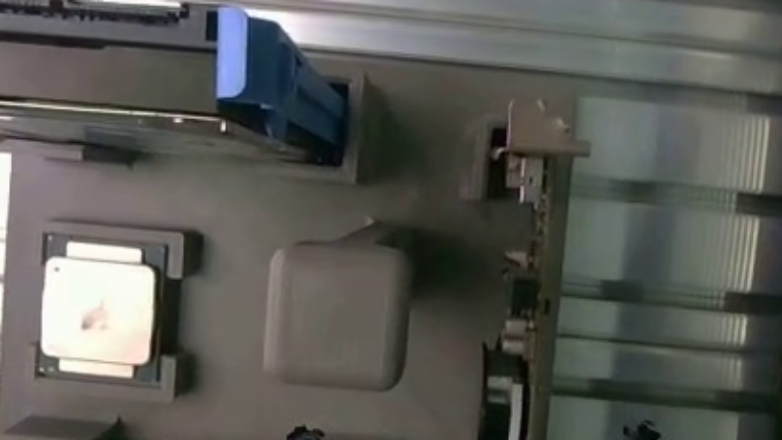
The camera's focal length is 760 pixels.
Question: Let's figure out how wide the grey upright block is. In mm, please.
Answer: 29 mm

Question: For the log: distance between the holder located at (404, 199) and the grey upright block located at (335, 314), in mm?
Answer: 142 mm

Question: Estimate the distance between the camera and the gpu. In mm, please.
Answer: 220 mm

